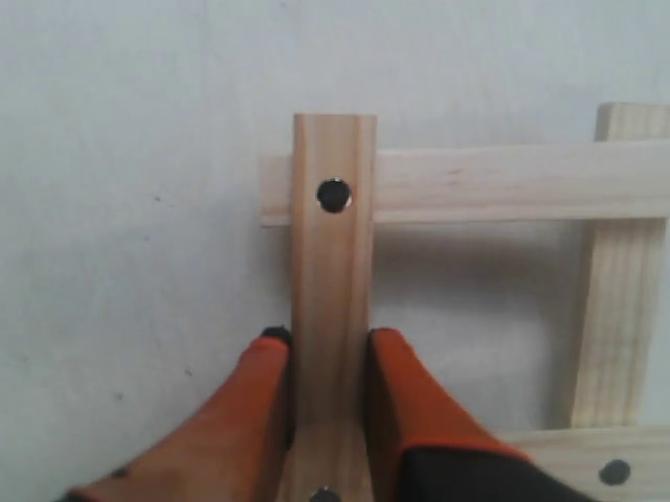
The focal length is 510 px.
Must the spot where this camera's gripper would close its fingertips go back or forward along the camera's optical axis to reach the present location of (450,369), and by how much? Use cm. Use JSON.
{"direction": "forward", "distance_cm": 3.3}

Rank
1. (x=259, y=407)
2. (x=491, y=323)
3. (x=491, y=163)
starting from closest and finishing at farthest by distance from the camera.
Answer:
(x=259, y=407)
(x=491, y=163)
(x=491, y=323)

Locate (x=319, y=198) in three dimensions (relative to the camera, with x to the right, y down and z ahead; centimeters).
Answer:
(-0.3, -0.6, 10.0)

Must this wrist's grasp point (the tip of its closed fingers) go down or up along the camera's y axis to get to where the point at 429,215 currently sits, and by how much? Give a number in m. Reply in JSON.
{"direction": "up", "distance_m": 0.035}

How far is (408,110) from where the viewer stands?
0.478ft

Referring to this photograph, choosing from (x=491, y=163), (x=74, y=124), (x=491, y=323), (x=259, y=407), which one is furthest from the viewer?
(x=491, y=323)

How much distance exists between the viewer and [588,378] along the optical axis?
12.9 cm

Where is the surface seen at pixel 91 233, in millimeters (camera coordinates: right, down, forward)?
(-62, 1, 133)

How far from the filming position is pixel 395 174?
0.339ft

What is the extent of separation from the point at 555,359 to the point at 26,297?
149mm

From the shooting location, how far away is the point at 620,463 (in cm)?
12.8

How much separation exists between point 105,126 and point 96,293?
4.3cm

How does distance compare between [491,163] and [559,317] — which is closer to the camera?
[491,163]

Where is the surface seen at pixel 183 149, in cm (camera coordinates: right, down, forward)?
(-3.9, -2.1, 13.6)

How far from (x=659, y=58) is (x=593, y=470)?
12.1cm

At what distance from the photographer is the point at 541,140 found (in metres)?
0.152

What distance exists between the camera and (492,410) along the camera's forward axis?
15.4cm

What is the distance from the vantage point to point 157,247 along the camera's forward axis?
0.136 m

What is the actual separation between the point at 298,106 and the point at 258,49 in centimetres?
1.8

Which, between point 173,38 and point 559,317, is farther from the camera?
point 559,317

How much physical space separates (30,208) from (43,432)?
0.058m

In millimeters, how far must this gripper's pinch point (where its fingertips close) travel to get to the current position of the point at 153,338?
51

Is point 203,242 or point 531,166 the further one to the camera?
point 203,242

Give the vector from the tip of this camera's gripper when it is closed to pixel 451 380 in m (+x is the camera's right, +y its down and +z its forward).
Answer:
(0.035, 0.013, 0.033)

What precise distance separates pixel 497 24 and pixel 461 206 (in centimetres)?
7.3

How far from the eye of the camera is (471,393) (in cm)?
15.4

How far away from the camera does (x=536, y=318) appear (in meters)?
0.156
